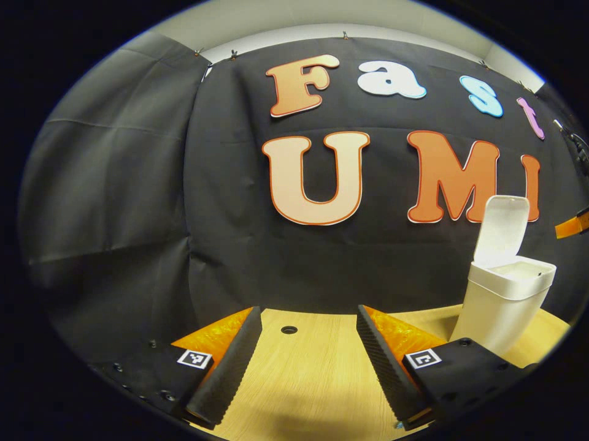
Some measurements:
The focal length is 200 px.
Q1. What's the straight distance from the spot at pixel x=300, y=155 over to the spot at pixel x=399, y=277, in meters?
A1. 0.524 m.

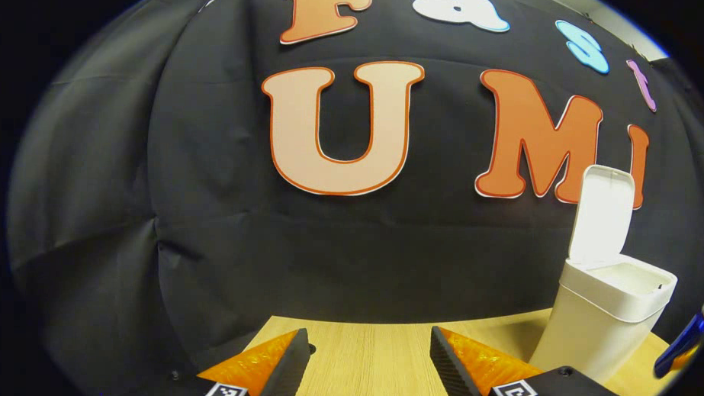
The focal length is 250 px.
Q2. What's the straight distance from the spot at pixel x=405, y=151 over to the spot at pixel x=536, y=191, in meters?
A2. 0.300 m.

